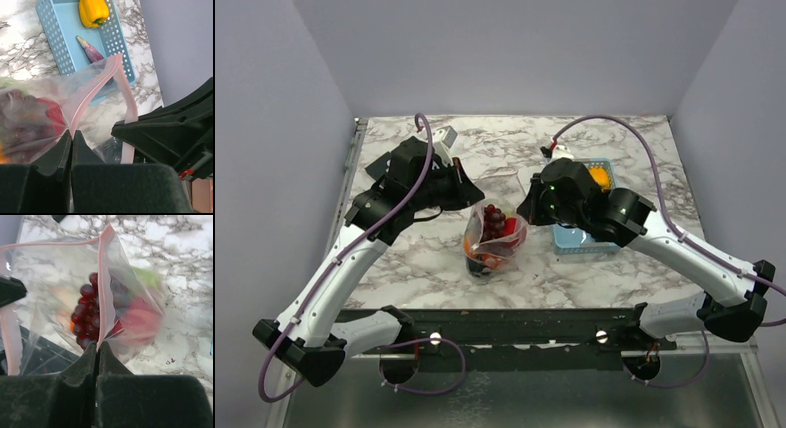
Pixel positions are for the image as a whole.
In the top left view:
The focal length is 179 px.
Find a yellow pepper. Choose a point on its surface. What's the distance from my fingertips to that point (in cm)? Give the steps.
Where the fingertips would meet: at (73, 133), depth ≈ 14.9 cm
Yellow pepper: at (93, 11), depth ≈ 47.9 cm
Ahead = object depth - fingertip depth = 47.9 - 14.9 = 33.0 cm
Right of the fingertips ≈ 3.9 cm
Down from the fingertips ≈ -28.8 cm
Total distance = √(ahead² + right² + down²) = √(33.0² + 3.9² + (-28.8)²) = 44.0 cm
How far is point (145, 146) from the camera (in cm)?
21.3
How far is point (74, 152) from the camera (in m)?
0.09
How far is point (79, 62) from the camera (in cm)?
52.1
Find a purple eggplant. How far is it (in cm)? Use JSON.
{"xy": [91, 50], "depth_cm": 51.3}
